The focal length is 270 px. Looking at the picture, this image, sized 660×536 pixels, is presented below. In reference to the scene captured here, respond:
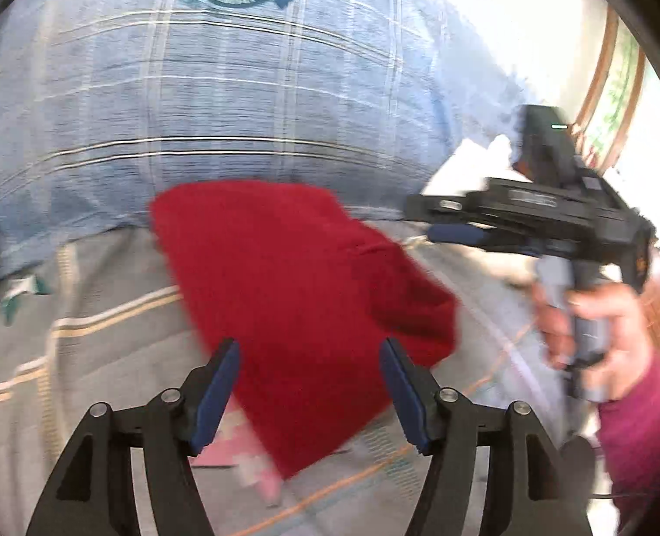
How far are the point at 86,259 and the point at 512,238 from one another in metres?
0.399

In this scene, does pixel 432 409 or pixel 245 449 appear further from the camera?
pixel 245 449

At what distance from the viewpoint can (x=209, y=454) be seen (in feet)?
0.414

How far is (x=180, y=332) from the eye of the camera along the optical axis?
0.182m

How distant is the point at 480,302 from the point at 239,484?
319mm

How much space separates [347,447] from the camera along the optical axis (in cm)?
15.1

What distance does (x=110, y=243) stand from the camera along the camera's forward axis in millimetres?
207

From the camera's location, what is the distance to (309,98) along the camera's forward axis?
265 millimetres

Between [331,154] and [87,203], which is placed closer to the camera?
[87,203]

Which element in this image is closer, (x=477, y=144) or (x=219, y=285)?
(x=219, y=285)

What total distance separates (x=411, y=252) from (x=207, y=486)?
1.089 ft

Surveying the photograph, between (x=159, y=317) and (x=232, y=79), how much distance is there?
0.790 feet

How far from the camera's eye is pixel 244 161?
26.1cm

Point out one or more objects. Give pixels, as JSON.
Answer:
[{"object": "magenta sleeve", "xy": [636, 431]}]

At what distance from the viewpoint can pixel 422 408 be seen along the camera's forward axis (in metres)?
0.068

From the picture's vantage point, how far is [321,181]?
32.6 centimetres

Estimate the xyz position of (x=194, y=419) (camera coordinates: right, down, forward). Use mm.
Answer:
(-37, 42, 59)

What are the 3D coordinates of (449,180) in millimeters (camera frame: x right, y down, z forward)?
(201, -145, 399)
